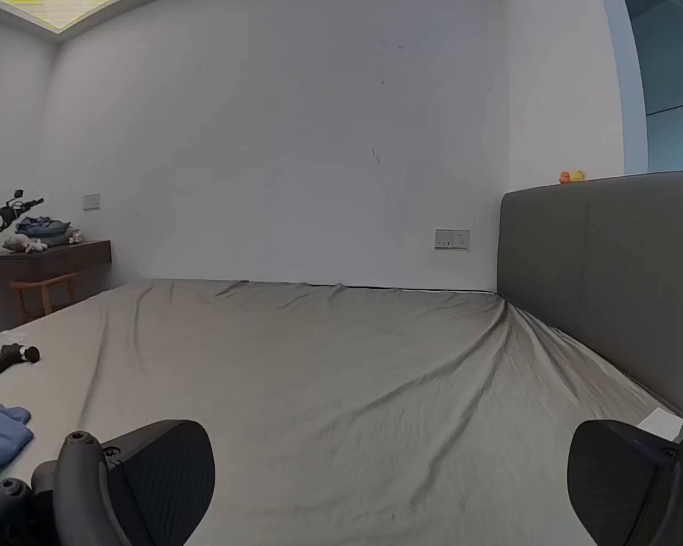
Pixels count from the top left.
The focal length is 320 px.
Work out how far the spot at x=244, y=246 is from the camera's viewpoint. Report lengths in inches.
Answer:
I'd say 62.8 in.
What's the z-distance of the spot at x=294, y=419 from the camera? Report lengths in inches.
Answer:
20.9 in, roughly.
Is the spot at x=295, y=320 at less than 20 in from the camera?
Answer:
No
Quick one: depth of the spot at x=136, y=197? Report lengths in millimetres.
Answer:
Around 1609 mm.
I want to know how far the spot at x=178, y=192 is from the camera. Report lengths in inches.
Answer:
Roughly 62.2 in from the viewpoint.
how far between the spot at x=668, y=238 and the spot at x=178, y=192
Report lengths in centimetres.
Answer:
Roughly 199.0 cm in a straight line.
